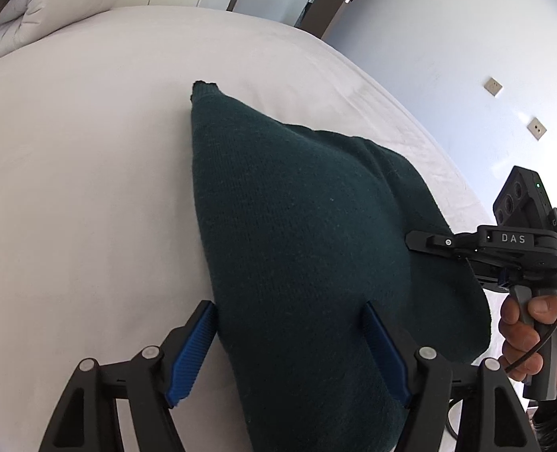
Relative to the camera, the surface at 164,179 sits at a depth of 18.3 cm.
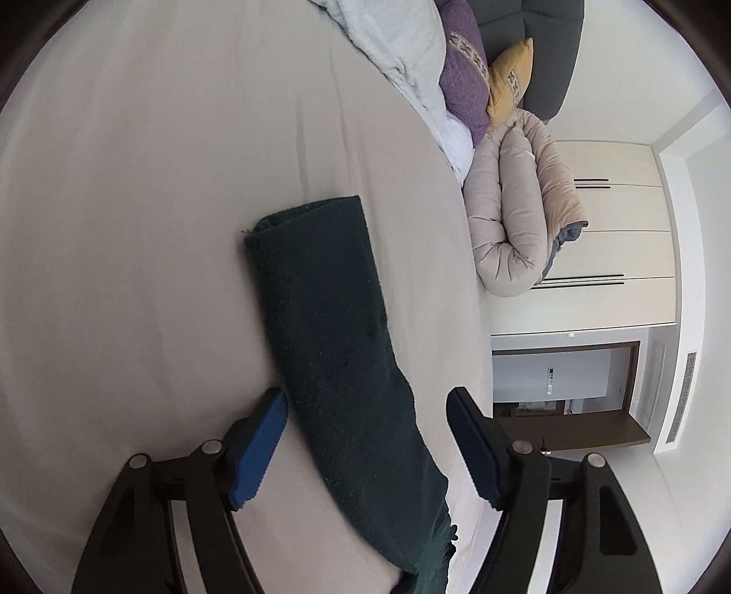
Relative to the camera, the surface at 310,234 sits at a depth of 13.4 cm.
